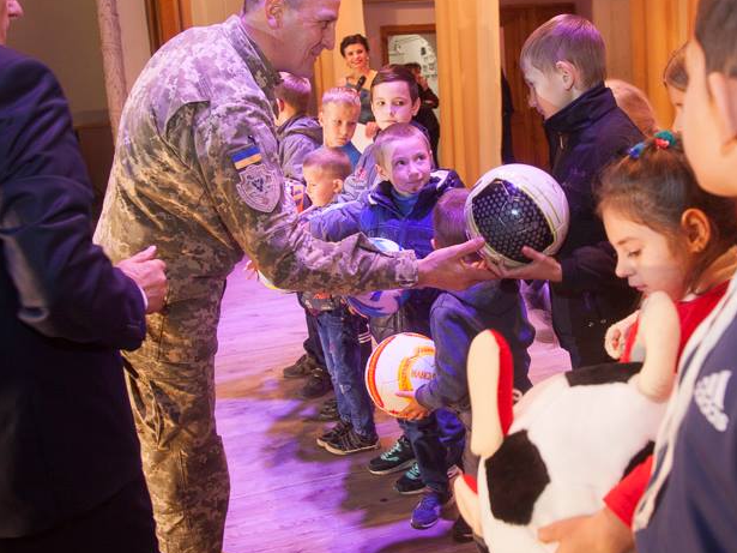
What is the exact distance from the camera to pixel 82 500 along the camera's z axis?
4.43 feet

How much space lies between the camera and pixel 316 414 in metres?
3.61

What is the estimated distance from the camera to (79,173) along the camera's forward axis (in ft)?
4.31

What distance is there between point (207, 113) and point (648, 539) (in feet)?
4.27

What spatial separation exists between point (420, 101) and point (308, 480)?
7.02 ft

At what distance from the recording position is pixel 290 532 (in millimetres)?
2667

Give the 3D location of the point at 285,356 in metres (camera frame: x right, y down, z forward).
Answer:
(-0.46, 0.44, 4.35)

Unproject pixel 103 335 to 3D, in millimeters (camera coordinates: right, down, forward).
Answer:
(-452, 99, 1337)

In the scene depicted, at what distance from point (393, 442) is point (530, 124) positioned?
6.43 meters

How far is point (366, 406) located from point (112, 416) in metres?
1.87

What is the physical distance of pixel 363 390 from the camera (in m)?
3.18

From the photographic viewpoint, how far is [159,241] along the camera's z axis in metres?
1.88

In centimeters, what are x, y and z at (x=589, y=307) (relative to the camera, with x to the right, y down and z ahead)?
(60, 8, 211)

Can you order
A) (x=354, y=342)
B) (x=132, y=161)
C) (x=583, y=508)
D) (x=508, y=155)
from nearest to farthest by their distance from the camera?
1. (x=583, y=508)
2. (x=132, y=161)
3. (x=354, y=342)
4. (x=508, y=155)

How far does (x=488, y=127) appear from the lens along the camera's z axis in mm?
7187

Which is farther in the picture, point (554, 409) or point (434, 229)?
point (434, 229)

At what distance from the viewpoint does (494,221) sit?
189cm

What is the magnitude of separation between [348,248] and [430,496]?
43.4 inches

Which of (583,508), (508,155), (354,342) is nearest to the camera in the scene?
(583,508)

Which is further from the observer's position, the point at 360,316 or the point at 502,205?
the point at 360,316

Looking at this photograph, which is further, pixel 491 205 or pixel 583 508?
pixel 491 205

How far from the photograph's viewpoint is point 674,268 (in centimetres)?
132

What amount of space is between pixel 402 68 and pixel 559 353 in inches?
65.6
